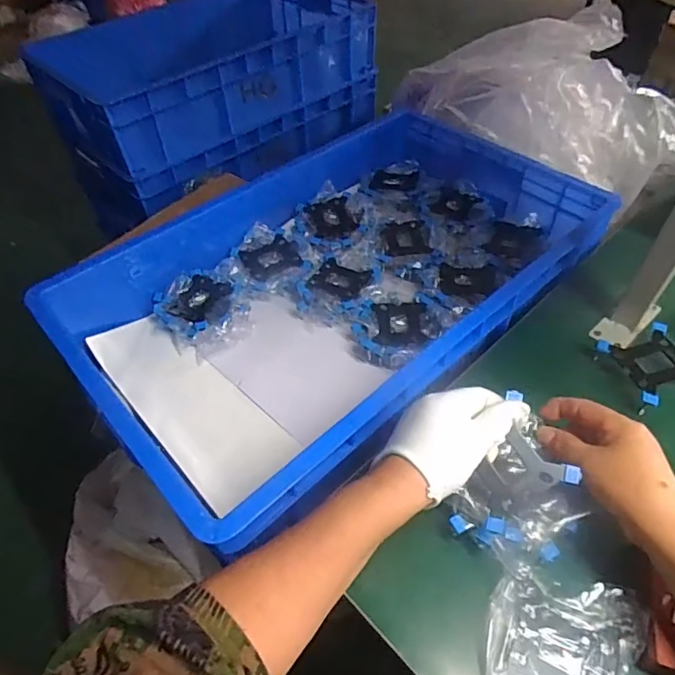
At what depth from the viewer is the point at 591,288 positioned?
24.96 inches

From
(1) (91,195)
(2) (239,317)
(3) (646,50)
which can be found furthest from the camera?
(1) (91,195)

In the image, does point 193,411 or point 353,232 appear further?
point 353,232

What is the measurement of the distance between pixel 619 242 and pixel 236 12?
121.7 centimetres

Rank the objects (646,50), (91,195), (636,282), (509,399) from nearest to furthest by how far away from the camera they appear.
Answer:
(509,399), (636,282), (646,50), (91,195)

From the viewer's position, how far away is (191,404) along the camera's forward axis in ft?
1.98

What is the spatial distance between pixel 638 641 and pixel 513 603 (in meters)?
0.09

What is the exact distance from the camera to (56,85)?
0.98 metres

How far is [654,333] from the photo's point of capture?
572 millimetres

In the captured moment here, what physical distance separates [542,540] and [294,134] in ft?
3.30

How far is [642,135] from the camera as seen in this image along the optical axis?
912 millimetres

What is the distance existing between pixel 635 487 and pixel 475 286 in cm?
35.9

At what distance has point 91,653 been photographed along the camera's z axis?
1.131ft

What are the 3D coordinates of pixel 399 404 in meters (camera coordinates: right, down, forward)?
(0.061, 0.066, 0.503)

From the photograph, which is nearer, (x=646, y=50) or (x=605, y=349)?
(x=605, y=349)

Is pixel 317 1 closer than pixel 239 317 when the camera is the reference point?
No

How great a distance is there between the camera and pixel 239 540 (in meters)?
0.42

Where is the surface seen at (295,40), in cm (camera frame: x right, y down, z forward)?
(-8.5, -60.3, 103.9)

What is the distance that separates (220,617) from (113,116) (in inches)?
32.97

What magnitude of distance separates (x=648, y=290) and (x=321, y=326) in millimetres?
384

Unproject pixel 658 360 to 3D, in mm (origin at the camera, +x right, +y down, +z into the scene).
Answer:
(343, 25, 545)

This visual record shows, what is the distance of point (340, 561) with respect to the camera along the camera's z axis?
376 millimetres

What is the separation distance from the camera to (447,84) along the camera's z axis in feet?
2.88
